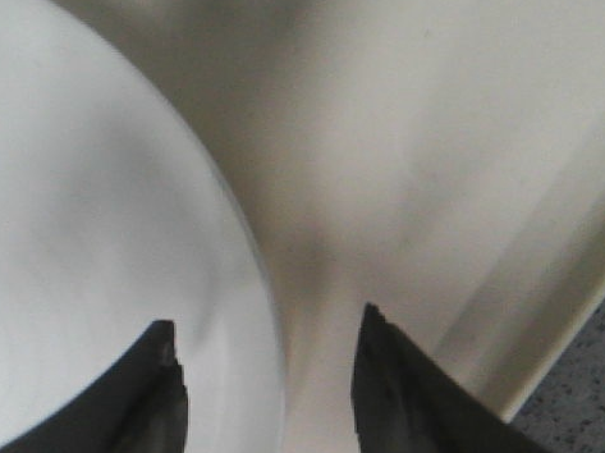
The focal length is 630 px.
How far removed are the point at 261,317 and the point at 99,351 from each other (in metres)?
0.04

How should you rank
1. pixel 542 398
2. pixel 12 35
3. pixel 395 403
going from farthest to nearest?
pixel 542 398 > pixel 12 35 > pixel 395 403

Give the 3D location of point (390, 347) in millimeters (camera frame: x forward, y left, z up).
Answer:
(108, -15, -21)

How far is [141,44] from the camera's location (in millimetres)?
137

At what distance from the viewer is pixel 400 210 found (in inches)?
5.69

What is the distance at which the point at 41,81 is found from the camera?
0.14m

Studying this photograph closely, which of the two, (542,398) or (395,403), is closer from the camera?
(395,403)

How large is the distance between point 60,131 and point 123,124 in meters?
0.01

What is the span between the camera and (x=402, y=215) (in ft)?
0.47

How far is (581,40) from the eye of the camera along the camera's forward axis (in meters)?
0.14

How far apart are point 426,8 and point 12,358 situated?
0.13 m

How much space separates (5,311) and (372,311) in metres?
0.09

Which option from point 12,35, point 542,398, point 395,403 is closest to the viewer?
point 395,403

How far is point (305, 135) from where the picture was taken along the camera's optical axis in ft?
0.46

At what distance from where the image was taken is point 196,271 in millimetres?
144

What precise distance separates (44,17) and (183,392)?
8.5cm

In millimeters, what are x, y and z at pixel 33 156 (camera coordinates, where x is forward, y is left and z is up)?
(140, 61, 16)

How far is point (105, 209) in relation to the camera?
0.466 feet

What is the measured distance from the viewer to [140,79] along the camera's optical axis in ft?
0.43

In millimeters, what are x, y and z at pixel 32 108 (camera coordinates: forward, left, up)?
(137, 60, 26)

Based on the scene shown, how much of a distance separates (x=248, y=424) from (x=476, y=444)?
0.275ft

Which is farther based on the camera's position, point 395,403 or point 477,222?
point 477,222

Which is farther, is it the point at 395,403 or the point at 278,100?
the point at 278,100
